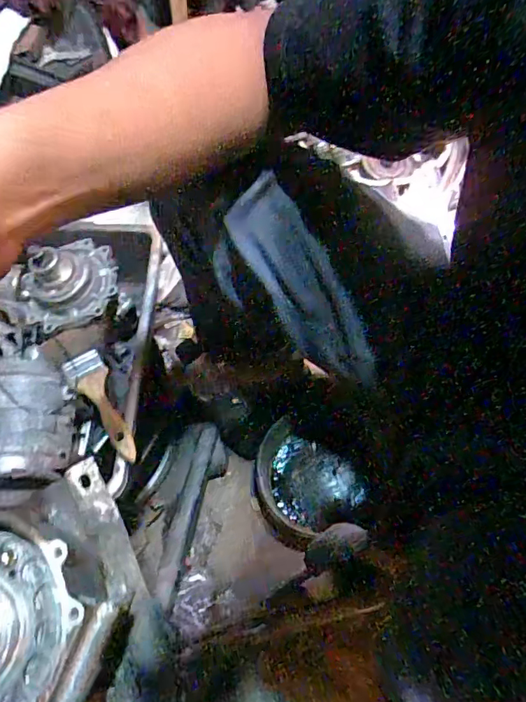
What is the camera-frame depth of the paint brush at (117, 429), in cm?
56.5
